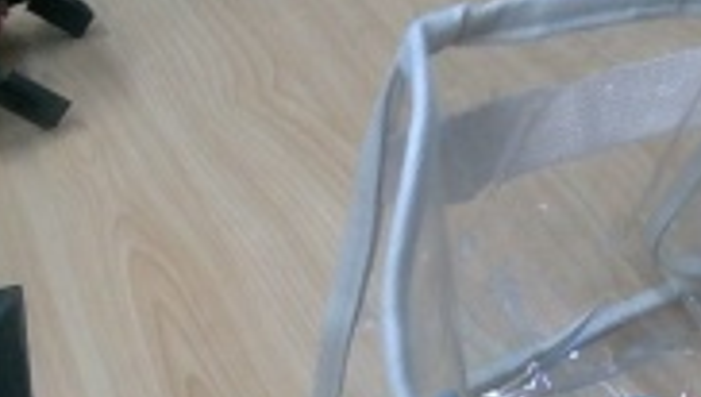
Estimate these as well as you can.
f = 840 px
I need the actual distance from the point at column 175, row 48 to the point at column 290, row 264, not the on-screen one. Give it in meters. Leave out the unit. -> 0.210
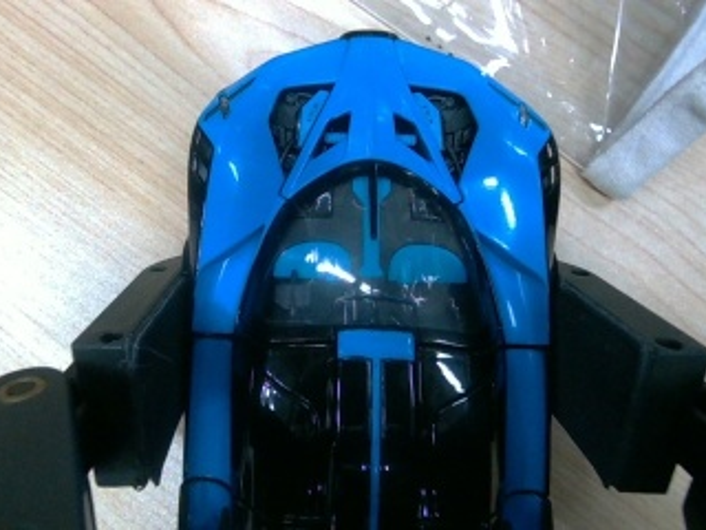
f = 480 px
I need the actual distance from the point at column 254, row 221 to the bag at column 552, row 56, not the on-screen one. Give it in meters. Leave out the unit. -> 0.087
